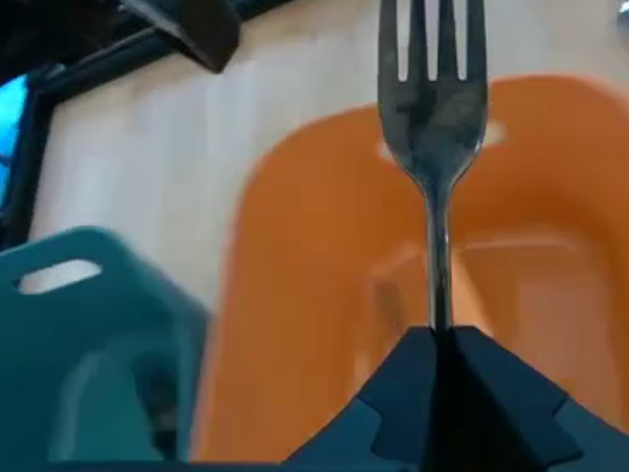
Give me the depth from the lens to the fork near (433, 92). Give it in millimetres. Around 108 millimetres.
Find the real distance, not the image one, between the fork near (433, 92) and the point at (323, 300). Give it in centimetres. About 21.5 centimetres, straight-line.
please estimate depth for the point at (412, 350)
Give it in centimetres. The point at (412, 350) sits about 9.0 centimetres away.
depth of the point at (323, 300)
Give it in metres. Depth: 0.312 metres.
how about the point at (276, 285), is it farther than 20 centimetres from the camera Yes
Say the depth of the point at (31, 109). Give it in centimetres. Depth: 59.8 centimetres.
